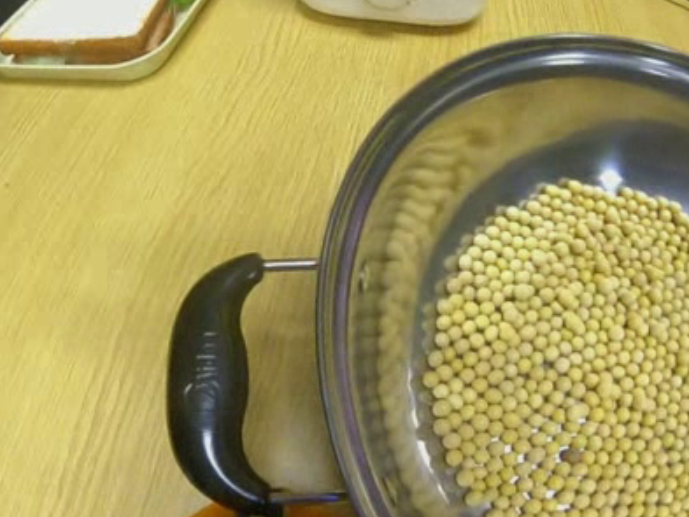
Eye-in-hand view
From the lens, the steel pot at pixel (628, 360) is about 7.5 in away.
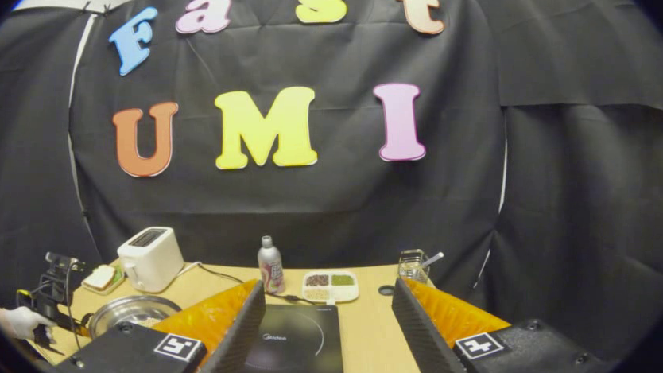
From the lens, the induction cooktop at pixel (292, 361) is about 14.6 in away.
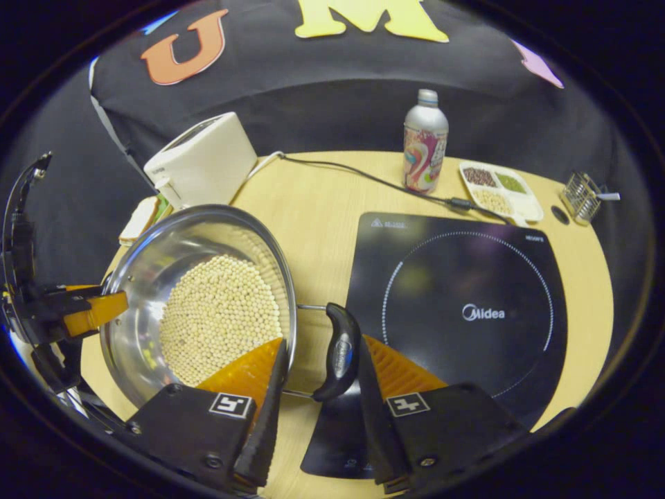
From the lens, the patterned bottle at pixel (424, 142) is about 10.8 in away.
